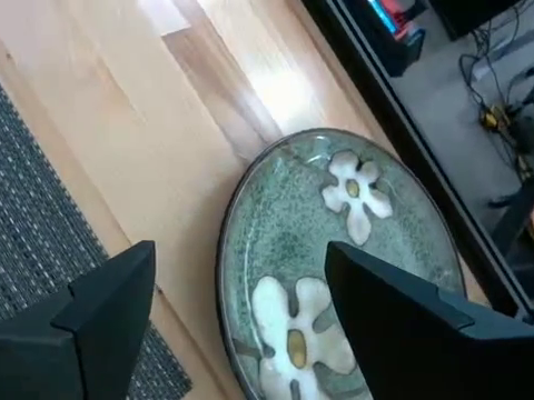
jaw tips to the green flowered plate near (297,247) forward along the tool axis (cm):
12
the green flowered plate near (297,247) side relative to gripper (left/right):
right
